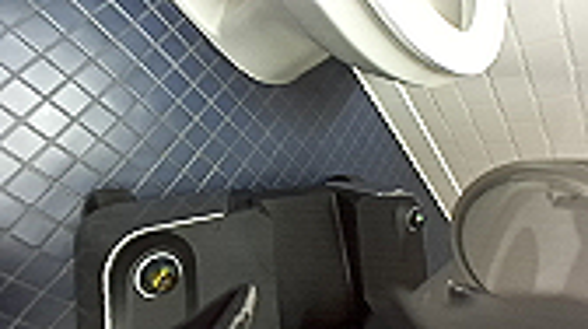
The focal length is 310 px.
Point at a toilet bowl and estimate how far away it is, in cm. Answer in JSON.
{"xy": [418, 40], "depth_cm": 38.9}
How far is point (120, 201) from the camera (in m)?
0.531
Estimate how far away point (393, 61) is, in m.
0.438
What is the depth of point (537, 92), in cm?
75.2
